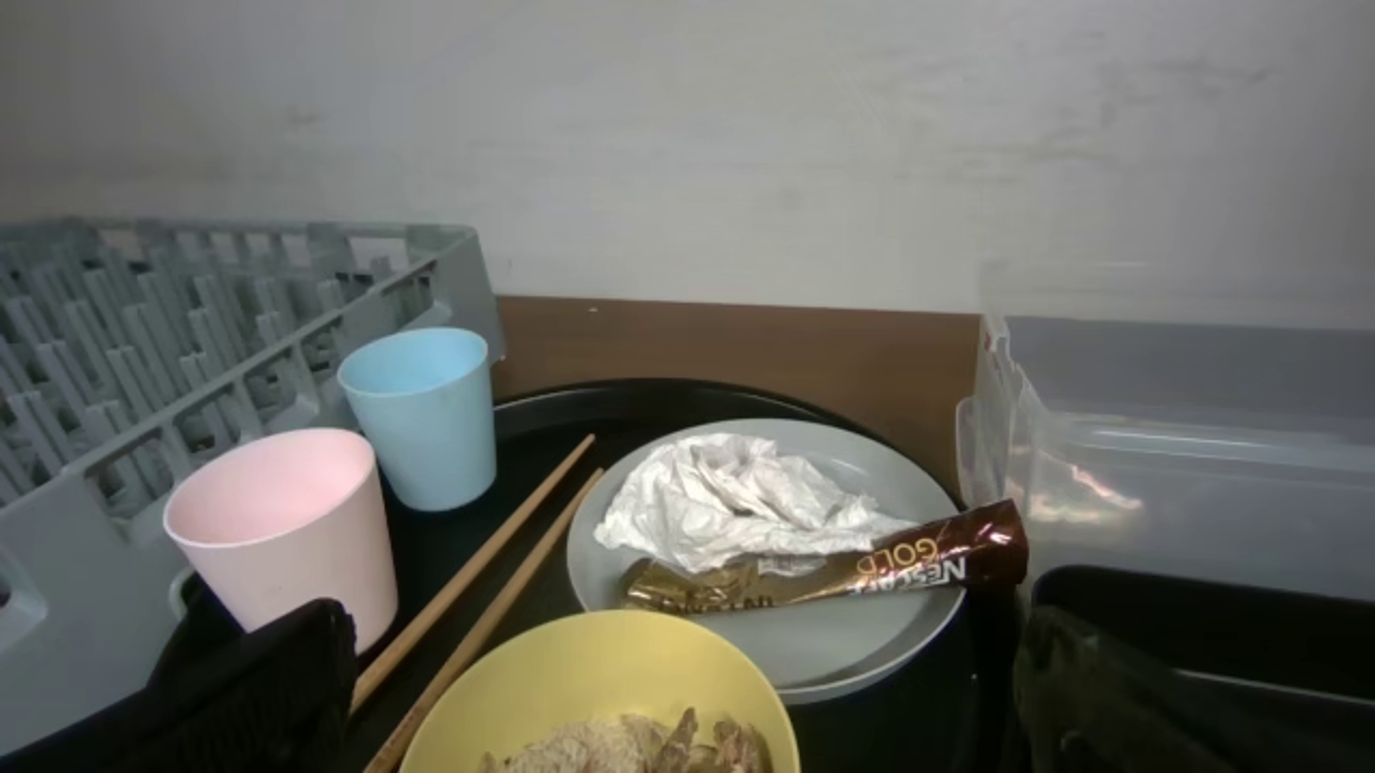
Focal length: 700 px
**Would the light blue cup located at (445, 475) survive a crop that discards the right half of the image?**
Yes.

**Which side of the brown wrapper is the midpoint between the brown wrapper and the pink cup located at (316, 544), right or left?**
Left.

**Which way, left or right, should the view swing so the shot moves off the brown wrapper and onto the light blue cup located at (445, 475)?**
Left.

